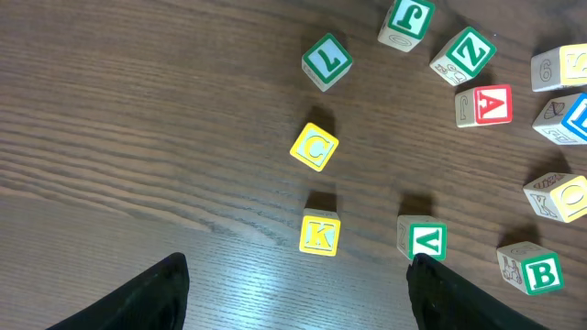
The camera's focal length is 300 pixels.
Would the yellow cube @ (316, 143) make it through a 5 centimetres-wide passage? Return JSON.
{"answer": true}
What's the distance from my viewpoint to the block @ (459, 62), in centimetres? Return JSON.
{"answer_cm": 23.1}
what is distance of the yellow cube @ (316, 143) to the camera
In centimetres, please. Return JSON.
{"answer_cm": 23.5}
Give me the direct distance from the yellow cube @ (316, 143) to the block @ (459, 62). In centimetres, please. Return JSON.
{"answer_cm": 12.8}
